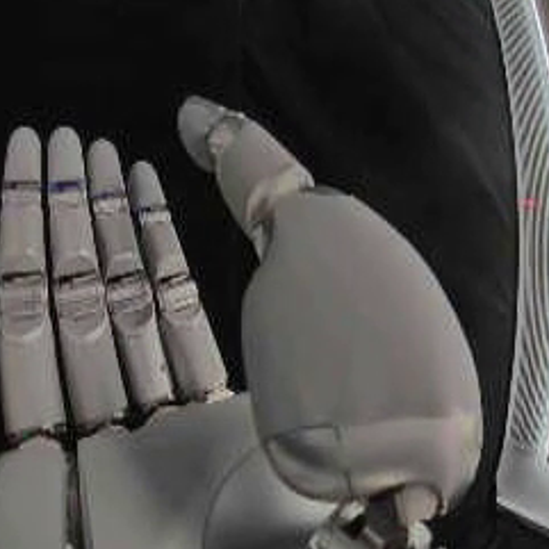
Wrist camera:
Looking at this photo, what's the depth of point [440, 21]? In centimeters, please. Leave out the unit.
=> 93.6
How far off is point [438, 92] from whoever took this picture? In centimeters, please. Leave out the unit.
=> 90.3
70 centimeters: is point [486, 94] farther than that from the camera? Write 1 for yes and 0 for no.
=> 1
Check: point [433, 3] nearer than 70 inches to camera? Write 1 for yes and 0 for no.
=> 1
